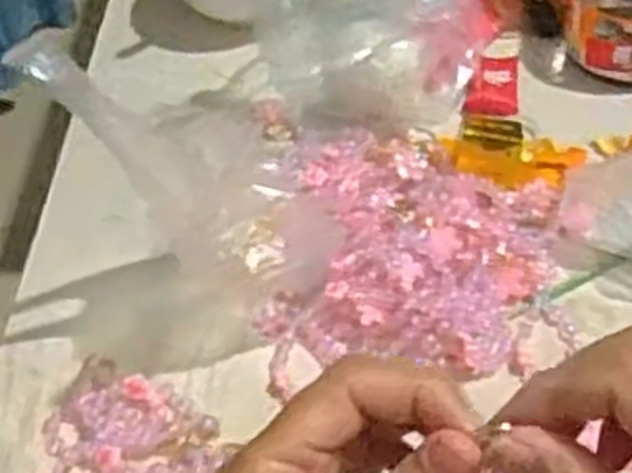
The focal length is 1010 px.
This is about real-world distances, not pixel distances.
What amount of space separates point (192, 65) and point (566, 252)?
0.366 m

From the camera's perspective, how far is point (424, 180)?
2.244ft

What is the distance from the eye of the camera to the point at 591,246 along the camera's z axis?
0.663m

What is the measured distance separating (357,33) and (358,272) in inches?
7.53

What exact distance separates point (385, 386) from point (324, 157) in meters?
0.457

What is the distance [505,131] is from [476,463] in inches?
17.60

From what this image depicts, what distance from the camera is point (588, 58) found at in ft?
2.527

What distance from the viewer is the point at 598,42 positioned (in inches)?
30.03

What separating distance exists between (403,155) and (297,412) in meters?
0.431

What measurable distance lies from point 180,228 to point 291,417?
30.6cm

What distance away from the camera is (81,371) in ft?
2.131

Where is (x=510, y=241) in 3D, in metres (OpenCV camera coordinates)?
(0.128, 0.003, 0.654)

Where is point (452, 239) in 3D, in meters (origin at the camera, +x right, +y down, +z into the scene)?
(0.089, 0.002, 0.643)

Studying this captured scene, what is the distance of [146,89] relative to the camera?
0.855 meters

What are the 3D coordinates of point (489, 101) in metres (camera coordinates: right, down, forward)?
(0.136, -0.105, 0.784)

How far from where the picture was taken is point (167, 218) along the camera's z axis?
595 mm

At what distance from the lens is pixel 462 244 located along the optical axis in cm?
64.2

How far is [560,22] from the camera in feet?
2.683
